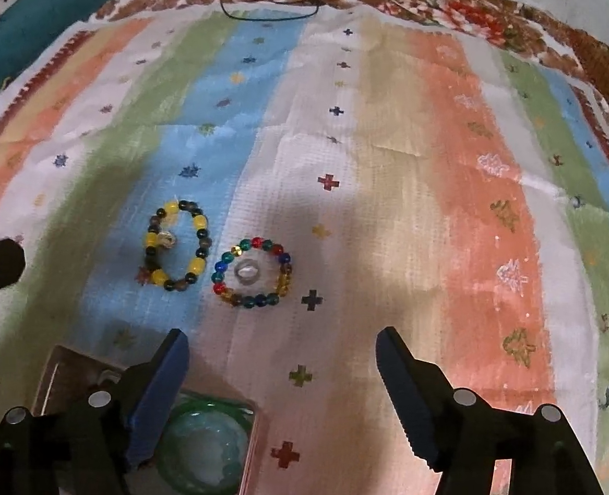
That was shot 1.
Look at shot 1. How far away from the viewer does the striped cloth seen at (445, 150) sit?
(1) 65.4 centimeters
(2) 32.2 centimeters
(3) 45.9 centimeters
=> 2
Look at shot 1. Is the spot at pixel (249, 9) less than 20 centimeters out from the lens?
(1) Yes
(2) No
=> 2
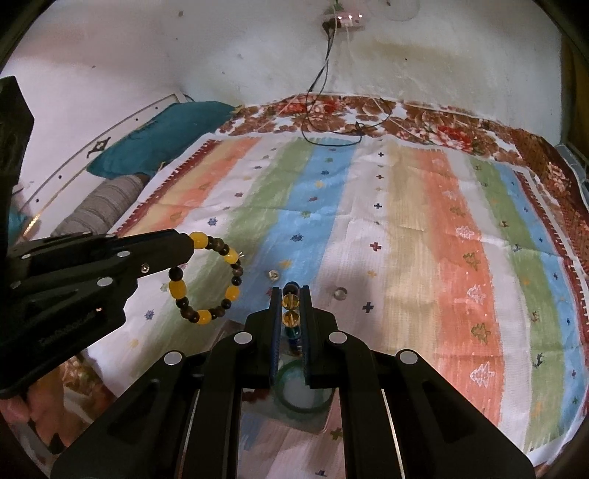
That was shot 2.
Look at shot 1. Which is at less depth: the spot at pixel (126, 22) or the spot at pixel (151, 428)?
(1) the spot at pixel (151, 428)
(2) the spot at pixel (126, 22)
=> 1
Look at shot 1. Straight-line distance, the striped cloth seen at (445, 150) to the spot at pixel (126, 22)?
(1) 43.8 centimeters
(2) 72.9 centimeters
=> 2
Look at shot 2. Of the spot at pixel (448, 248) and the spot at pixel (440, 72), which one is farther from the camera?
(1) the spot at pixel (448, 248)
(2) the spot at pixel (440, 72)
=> 2
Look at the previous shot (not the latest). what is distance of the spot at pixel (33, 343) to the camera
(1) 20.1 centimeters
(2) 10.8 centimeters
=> 1
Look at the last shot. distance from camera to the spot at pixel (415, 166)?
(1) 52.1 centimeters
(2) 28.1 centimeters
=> 1
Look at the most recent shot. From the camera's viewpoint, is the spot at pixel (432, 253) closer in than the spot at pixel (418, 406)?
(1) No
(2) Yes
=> 1
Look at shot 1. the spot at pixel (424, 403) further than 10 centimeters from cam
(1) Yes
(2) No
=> 2
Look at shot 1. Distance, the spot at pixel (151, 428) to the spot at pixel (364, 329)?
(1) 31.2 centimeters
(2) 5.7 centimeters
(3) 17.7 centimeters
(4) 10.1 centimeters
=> 3
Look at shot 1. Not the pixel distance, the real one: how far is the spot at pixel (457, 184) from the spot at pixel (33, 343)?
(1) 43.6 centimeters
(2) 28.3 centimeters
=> 1
